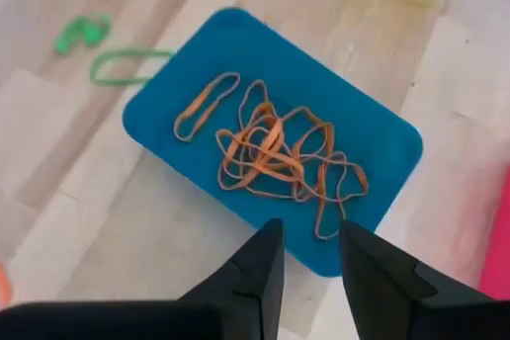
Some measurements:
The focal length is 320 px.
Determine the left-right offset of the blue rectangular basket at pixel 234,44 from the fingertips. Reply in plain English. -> 5.0 cm left, approximately.
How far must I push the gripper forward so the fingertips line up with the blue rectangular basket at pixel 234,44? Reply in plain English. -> About 19.7 cm, forward only.
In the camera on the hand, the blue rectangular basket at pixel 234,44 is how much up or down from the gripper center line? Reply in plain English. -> Estimate: 6.7 cm up.
